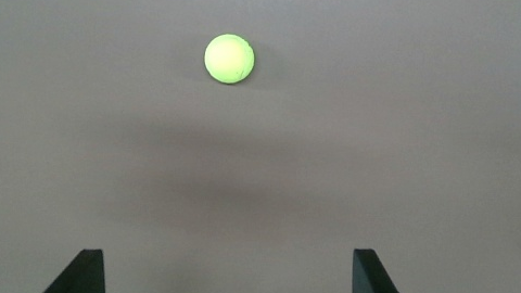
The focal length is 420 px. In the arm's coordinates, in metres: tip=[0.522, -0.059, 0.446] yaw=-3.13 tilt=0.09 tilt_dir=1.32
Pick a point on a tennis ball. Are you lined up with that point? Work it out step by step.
Tennis ball: at (229, 59)
Going straight down, the gripper lands at: (256, 85)
Gap right in the image: about -0.034 m
Gap up in the image: about 0.041 m
Image right, in the arm's axes = (cos(yaw), sin(yaw)) = (cos(-3.13), sin(-3.13)) = (-1.000, -0.012)
Image up, in the arm's axes = (-sin(yaw), cos(yaw)) = (0.012, -1.000)
Move = gap right * image right + gap up * image up = -0.034 * (-1.000, -0.012) + 0.041 * (0.012, -1.000) = (0.034, -0.041) m
New position = tip + move = (0.522, -0.059) + (0.034, -0.041) = (0.556, -0.100) m
Distance to move = sqrt(0.034^2 + (-0.041)^2) = 0.053 m
Lined up (within 0.02 m)? 0.053 >= 0.02, so no
